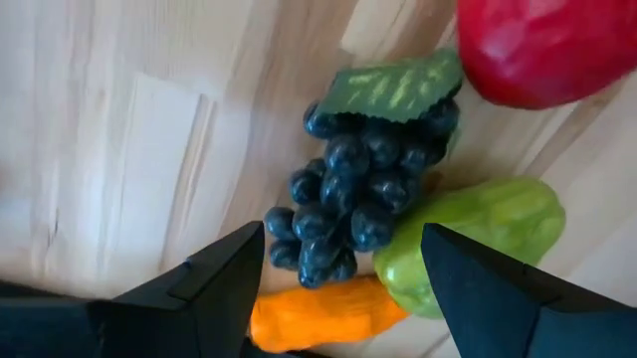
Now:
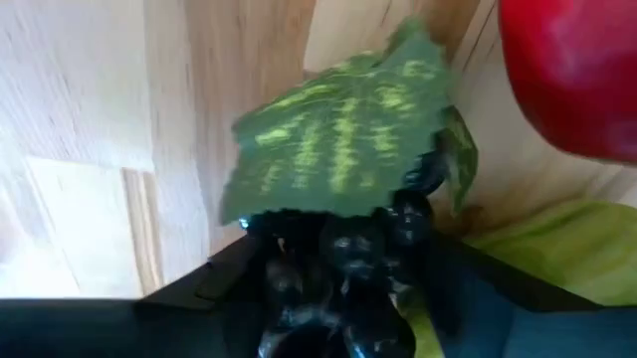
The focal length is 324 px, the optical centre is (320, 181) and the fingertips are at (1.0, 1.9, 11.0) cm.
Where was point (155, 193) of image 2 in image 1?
[216, 119]
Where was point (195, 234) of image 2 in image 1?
[233, 158]
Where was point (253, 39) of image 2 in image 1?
[314, 21]
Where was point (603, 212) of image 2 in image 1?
[522, 180]
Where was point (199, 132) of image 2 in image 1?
[262, 77]
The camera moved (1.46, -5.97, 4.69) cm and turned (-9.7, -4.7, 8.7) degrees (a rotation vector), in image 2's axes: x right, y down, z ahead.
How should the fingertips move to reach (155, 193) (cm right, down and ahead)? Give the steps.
Match in image 1: (216, 119)
Lens distortion: small
Corrected for the turn = (216, 119) rotated by (9.7, 4.7, -8.7) degrees = (228, 77)
Parallax in y = 77 - 193 = -116 px
Pixels from centre = 77 - 181 = -104 px
Depth = (focal length * move down - pixels from centre * move ahead) / parallax = (324 * (-5.97) - (-104) * 4.69) / (-116) = (-1934.28 - (-487.76)) / (-116) = -1446.52 / (-116) = 12.5 cm
Right of the camera = (x - centre x) * depth / focal length = (155 - 320) * 12.5 / 324 = -6.4 cm
Down from the camera = (y - centre y) * depth / focal length = (193 - 181) * 12.5 / 324 = 0.5 cm
Offset = (right, down, depth) - fingertips = (-6.4, 0.5, 12.5) - (1.0, 1.9, 11.0) = (-7.4, -1.4, 1.5) cm
Between the fingers? no
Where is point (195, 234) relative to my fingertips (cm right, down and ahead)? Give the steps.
Match in image 1: (233, 158)
Lens distortion: small
Corrected for the turn = (233, 158) rotated by (9.7, 4.7, -8.7) degrees = (253, 114)
Parallax in y = 114 - 234 = -120 px
Pixels from centre = 114 - 181 = -67 px
Depth = (focal length * move down - pixels from centre * move ahead) / parallax = (324 * (-5.97) - (-67) * 4.69) / (-120) = (-1934.28 - (-314.23)) / (-120) = -1620.05 / (-120) = 13.5 cm
Right of the camera = (x - centre x) * depth / focal length = (195 - 320) * 13.5 / 324 = -5.2 cm
Down from the camera = (y - centre y) * depth / focal length = (234 - 181) * 13.5 / 324 = 2.2 cm
Offset = (right, down, depth) - fingertips = (-5.2, 2.2, 13.5) - (1.0, 1.9, 11.0) = (-6.2, 0.3, 2.5) cm
Between the fingers? no
